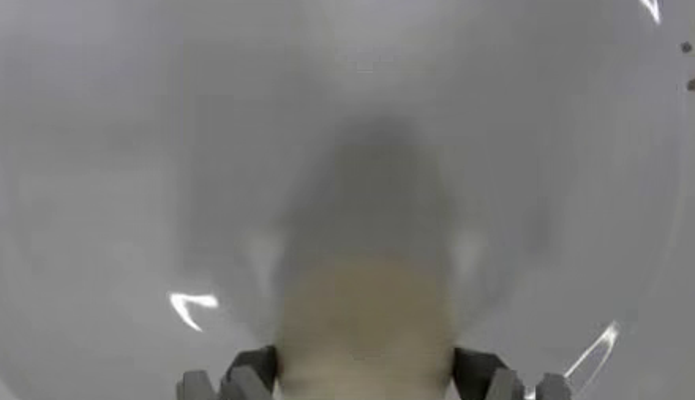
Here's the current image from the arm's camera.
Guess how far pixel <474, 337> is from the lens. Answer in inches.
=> 9.7 in.
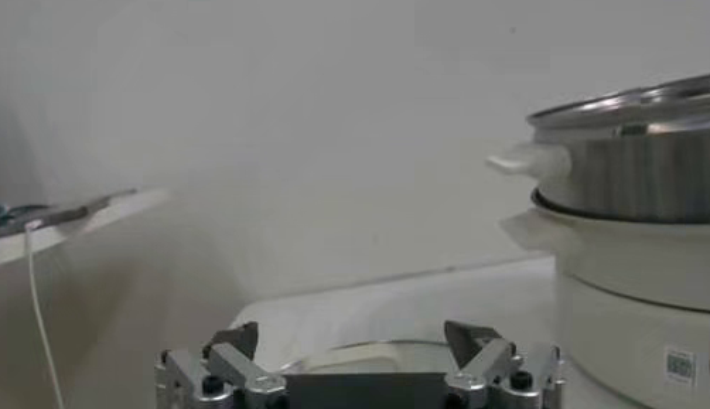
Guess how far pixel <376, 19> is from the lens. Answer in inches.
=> 26.7 in.
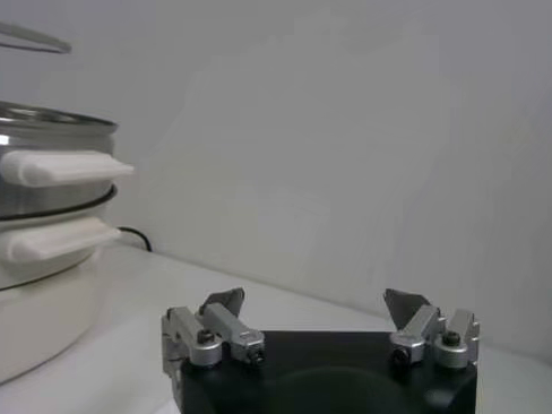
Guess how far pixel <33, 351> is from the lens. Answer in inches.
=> 12.7 in.
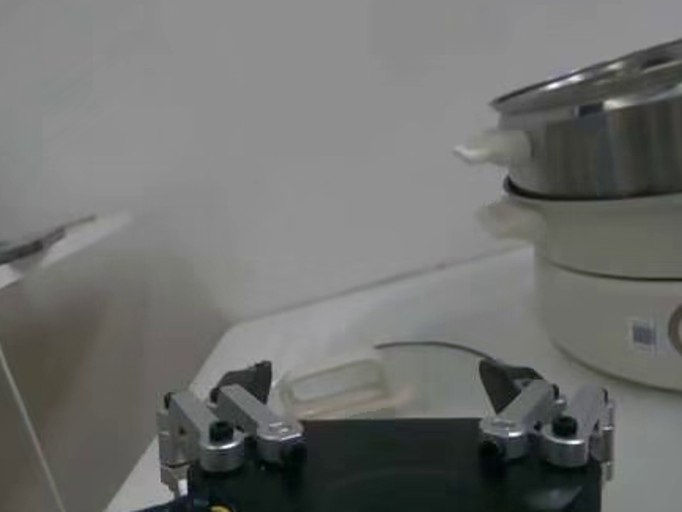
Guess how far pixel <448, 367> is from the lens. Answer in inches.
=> 18.8 in.
